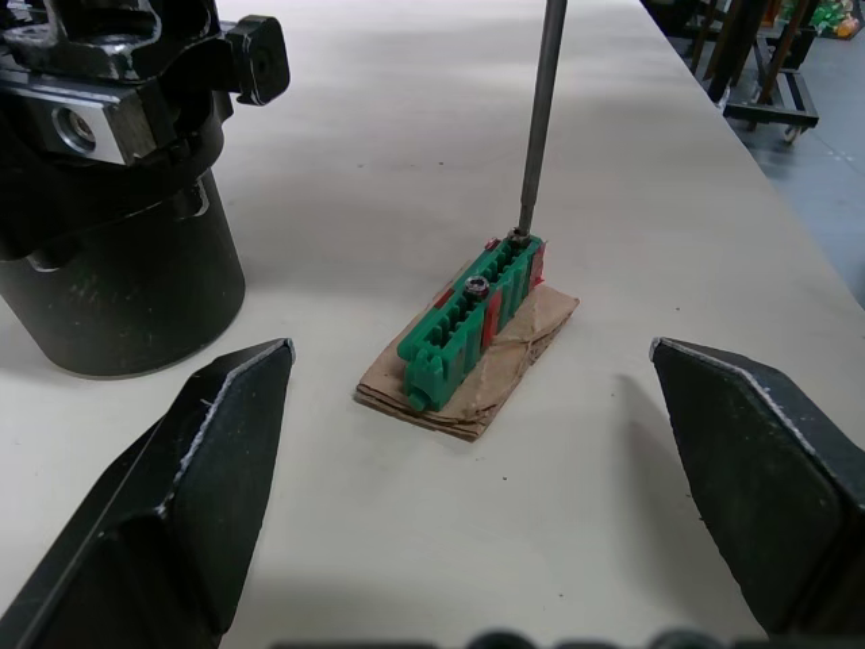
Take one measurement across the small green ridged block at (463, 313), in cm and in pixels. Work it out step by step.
Actual size ≈ 1.3 cm
Edge pixels: (442, 297), (492, 335)
Size in the image = √((492 − 442)² + (335 − 297)²) = 63 px
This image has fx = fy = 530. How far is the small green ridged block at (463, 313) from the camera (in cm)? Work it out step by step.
Distance = focal length × actual size / size in the image = 530 × 1.3 / 63 = 10.9 cm
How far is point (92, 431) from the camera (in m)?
0.101
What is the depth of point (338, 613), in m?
0.078
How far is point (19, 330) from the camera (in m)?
0.121
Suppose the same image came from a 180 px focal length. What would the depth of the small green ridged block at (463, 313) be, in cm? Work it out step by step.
Distance = focal length × actual size / size in the image = 180 × 1.3 / 63 = 3.7 cm
